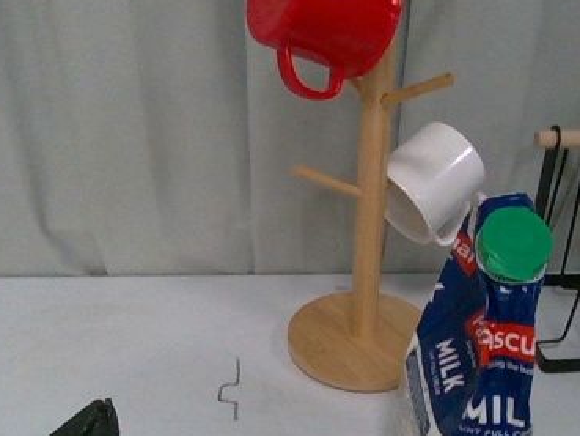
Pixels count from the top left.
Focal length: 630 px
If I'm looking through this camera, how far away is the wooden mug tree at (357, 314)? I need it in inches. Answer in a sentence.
The range from the camera to the wooden mug tree at (357, 314) is 19.5 inches.
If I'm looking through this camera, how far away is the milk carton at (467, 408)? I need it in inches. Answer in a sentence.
The range from the camera to the milk carton at (467, 408) is 10.5 inches.
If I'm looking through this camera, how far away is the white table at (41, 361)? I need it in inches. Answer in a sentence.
The range from the camera to the white table at (41, 361) is 20.1 inches.
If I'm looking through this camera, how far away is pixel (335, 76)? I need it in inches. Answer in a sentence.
The range from the camera to pixel (335, 76) is 15.0 inches.
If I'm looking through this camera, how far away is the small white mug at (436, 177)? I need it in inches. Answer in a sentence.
The range from the camera to the small white mug at (436, 177) is 17.6 inches.
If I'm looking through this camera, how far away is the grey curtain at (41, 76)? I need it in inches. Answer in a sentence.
The range from the camera to the grey curtain at (41, 76) is 20.0 inches.
